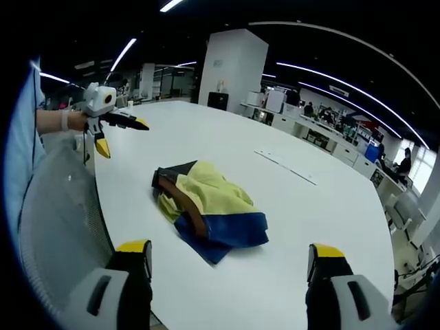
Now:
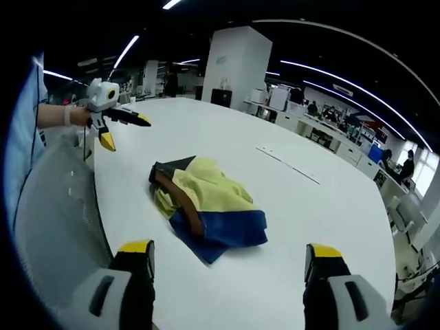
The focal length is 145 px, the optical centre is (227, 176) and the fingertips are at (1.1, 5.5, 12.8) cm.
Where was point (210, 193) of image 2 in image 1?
[213, 197]
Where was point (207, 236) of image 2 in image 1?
[211, 237]
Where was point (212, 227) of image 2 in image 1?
[216, 230]
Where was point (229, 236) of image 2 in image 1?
[232, 237]
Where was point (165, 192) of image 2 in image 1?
[169, 196]
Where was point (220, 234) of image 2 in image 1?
[223, 235]
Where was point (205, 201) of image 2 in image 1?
[208, 205]
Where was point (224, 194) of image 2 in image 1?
[226, 197]
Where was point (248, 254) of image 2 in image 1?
[250, 254]
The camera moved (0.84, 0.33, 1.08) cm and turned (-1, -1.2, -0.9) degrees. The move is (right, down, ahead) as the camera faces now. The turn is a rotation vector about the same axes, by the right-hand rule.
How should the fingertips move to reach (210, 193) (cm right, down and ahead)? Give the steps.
Match in image 1: (213, 197)
Lens distortion: small
Without the rotation = (213, 197) rotated by (1, 1.2, 0.9) degrees = (216, 194)
Shift in x = 216 - 210 = 6 px, too small to triangulate
Estimated depth ≈ 24.6 cm
Right of the camera = (x - centre x) * depth / focal length = (210 - 227) * 24.6 / 145 = -2.9 cm
Down from the camera = (y - centre y) * depth / focal length = (193 - 176) * 24.6 / 145 = 2.9 cm
From the fingertips = (right, down, depth) - fingertips = (-2.9, 2.9, 24.6) - (1.1, 5.5, 12.8) = (-4.0, -2.6, 11.8) cm
Between the fingers? no
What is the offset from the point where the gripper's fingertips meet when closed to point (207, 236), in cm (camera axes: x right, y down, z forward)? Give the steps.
Match in image 1: (211, 237)
Lens distortion: small
Without the rotation = (211, 237) rotated by (1, 1.2, 0.9) degrees = (213, 234)
Shift in x = 213 - 207 = 6 px, too small to triangulate
Estimated depth ≈ 20.9 cm
Right of the camera ≈ -3.1 cm
Down from the camera ≈ 9.2 cm
From the fingertips = (right, down, depth) - fingertips = (-3.1, 9.2, 20.9) - (1.1, 5.5, 12.8) = (-4.2, 3.7, 8.1) cm
Between the fingers? no
